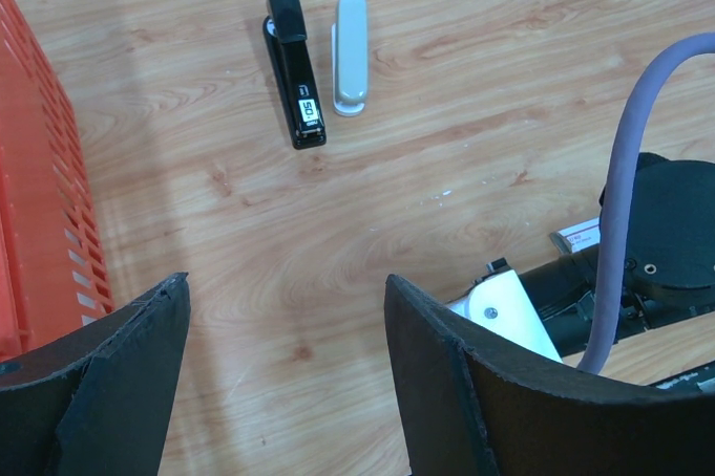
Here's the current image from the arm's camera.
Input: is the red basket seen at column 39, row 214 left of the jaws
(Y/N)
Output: Y
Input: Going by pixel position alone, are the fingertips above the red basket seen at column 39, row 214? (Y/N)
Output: N.
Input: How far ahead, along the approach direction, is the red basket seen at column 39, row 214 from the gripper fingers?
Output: It's 8.2 centimetres.
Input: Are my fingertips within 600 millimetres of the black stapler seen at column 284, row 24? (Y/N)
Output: Y
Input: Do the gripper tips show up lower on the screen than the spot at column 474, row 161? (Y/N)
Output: Y.
